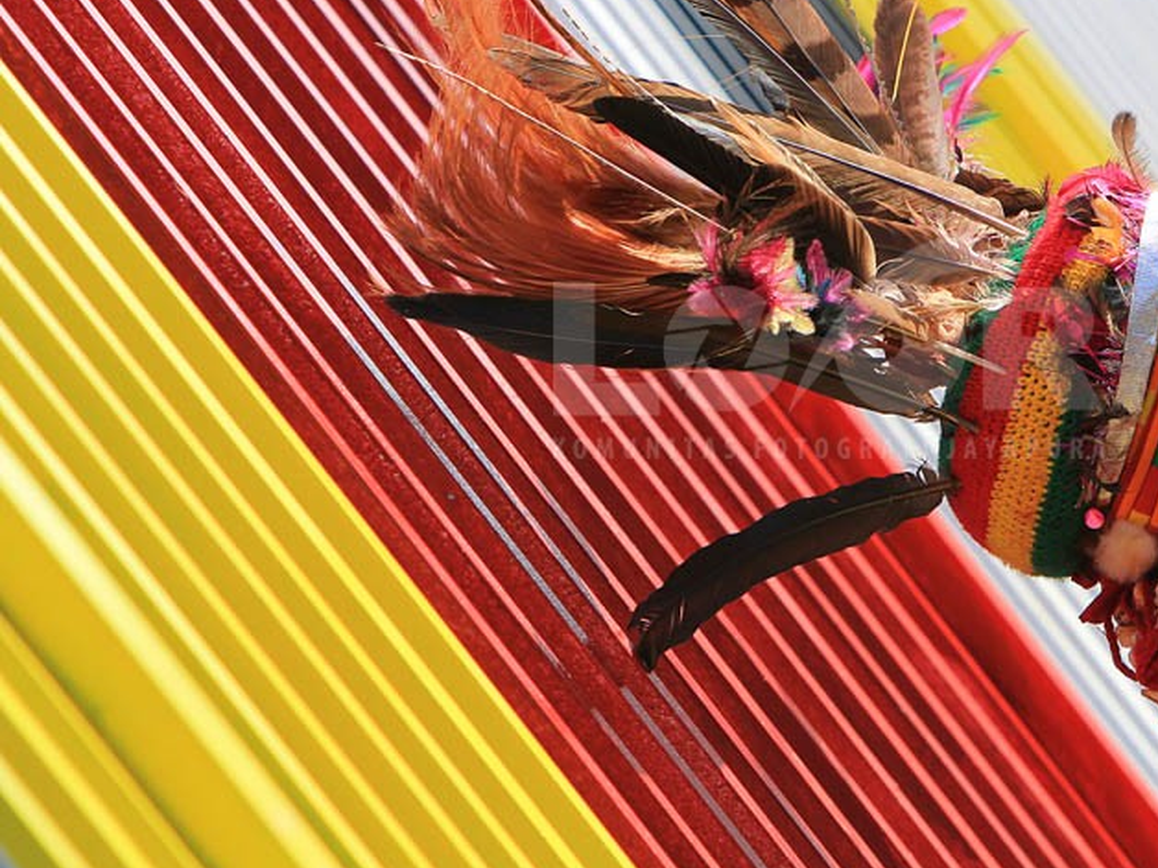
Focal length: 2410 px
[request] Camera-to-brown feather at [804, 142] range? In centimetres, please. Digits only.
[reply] 134
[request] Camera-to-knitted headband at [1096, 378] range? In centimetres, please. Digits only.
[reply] 132
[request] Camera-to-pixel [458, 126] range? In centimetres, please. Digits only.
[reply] 138
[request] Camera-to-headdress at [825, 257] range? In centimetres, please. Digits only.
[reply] 130
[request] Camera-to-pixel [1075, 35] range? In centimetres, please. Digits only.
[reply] 171
